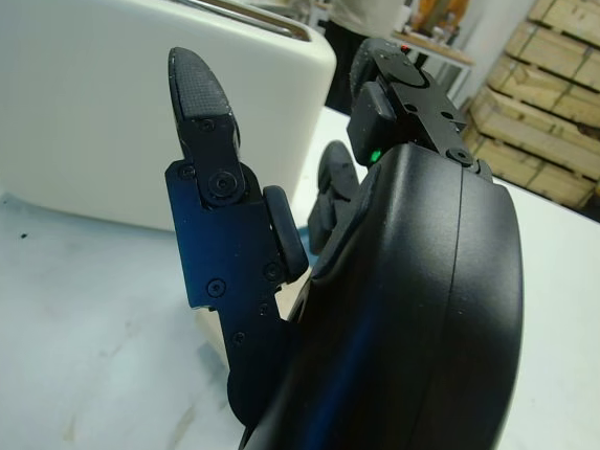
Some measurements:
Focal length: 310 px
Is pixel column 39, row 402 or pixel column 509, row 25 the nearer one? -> Pixel column 39, row 402
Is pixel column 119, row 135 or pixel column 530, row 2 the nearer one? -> Pixel column 119, row 135
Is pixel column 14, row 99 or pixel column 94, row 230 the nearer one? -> Pixel column 14, row 99
